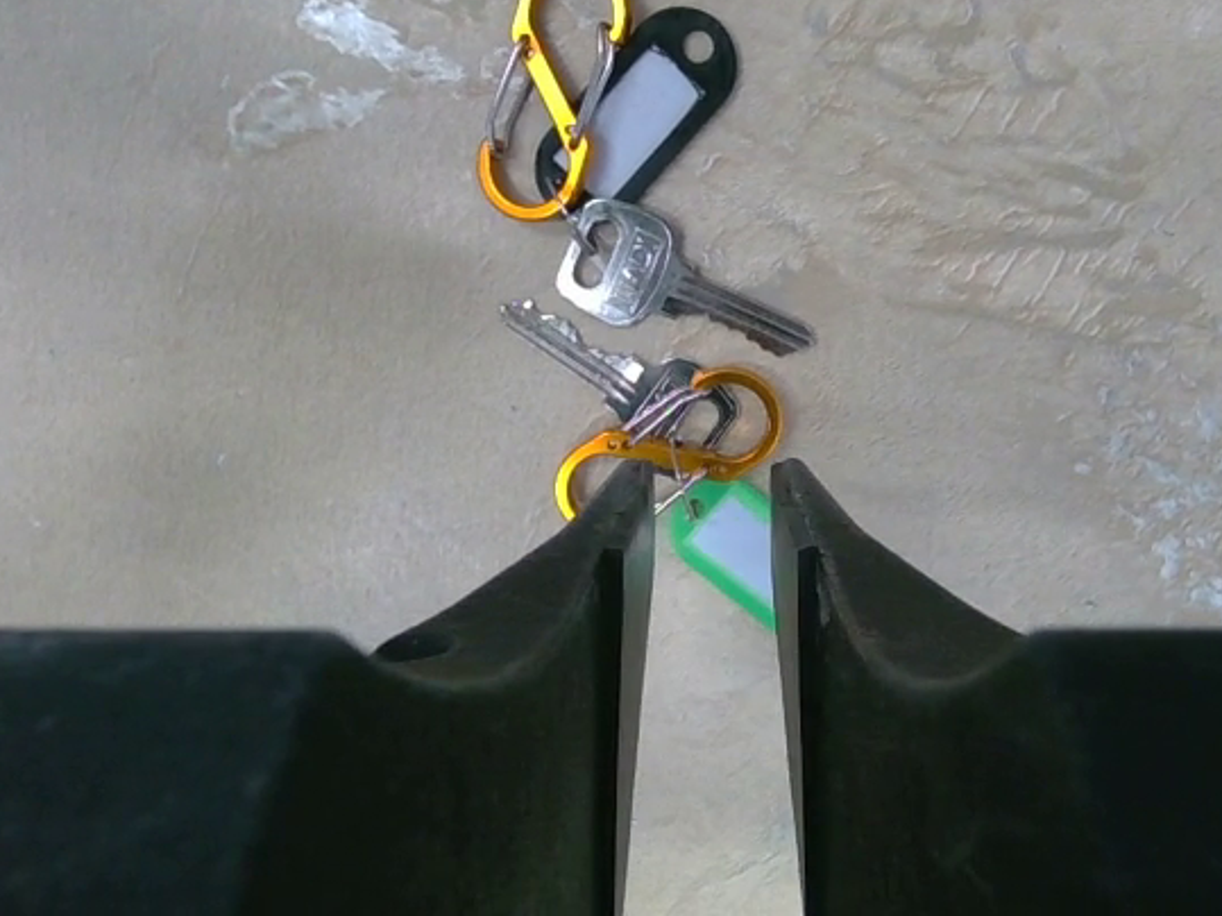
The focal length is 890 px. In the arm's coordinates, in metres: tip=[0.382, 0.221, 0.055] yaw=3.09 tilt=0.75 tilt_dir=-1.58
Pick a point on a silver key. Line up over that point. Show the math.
Silver key: pixel (645, 282)
Where the gripper would land: (719, 430)
Error right in the image ≈ -0.015 m
Error up in the image ≈ 0.031 m
Image right, in the arm's axes = (cos(yaw), sin(yaw)) = (cos(3.09), sin(3.09)) = (-0.999, 0.052)
Image up, in the arm's axes = (-sin(yaw), cos(yaw)) = (-0.052, -0.999)
Move = error right · image right + error up · image up = -0.015 · (-0.999, 0.052) + 0.031 · (-0.052, -0.999) = (0.013, -0.032) m
New position = tip + move = (0.382, 0.221) + (0.013, -0.032) = (0.395, 0.189) m
Distance to move = √(0.013² + (-0.032)²) = 0.035 m
Lined up before the move (within 0.02 m)? 0.035 ≥ 0.02, so no
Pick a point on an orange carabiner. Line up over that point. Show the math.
Orange carabiner: pixel (529, 48)
Where the gripper would land: (719, 430)
Error right in the image ≈ -0.036 m
Error up in the image ≈ 0.076 m
Image right, in the arm's axes = (cos(yaw), sin(yaw)) = (cos(3.09), sin(3.09)) = (-0.999, 0.052)
Image up, in the arm's axes = (-sin(yaw), cos(yaw)) = (-0.052, -0.999)
Move = error right · image right + error up · image up = -0.036 · (-0.999, 0.052) + 0.076 · (-0.052, -0.999) = (0.032, -0.078) m
New position = tip + move = (0.382, 0.221) + (0.032, -0.078) = (0.414, 0.143) m
Distance to move = √(0.032² + (-0.078)²) = 0.084 m
Lined up before the move (within 0.02 m)? 0.084 ≥ 0.02, so no
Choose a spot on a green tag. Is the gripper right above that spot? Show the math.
Green tag: pixel (726, 543)
Where the gripper would land: (719, 430)
Error right in the image ≈ 0.001 m
Error up in the image ≈ -0.025 m
Image right, in the arm's axes = (cos(yaw), sin(yaw)) = (cos(3.09), sin(3.09)) = (-0.999, 0.052)
Image up, in the arm's axes = (-sin(yaw), cos(yaw)) = (-0.052, -0.999)
Move = error right · image right + error up · image up = 0.001 · (-0.999, 0.052) + (-0.025) · (-0.052, -0.999) = (0.000, 0.025) m
New position = tip + move = (0.382, 0.221) + (0.000, 0.025) = (0.382, 0.246) m
Distance to move = √(0.000² + 0.025²) = 0.025 m
Lined up (within 0.02 m)? 0.025 ≥ 0.02, so no
